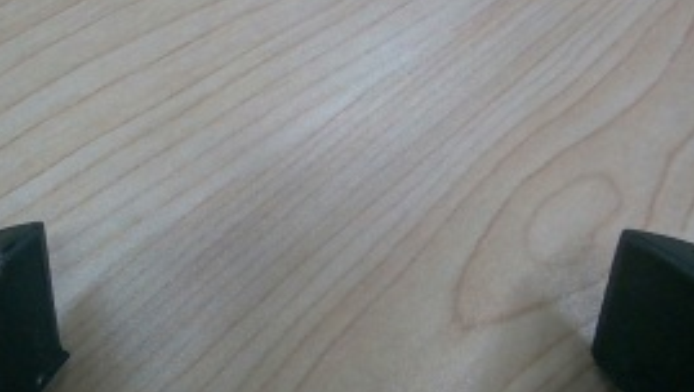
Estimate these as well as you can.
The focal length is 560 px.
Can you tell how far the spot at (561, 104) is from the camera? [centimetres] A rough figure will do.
13
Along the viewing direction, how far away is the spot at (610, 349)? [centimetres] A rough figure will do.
9
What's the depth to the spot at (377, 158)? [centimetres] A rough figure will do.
11
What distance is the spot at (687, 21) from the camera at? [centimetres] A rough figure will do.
14
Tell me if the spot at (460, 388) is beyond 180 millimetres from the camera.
no
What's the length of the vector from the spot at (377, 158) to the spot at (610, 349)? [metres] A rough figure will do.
0.05
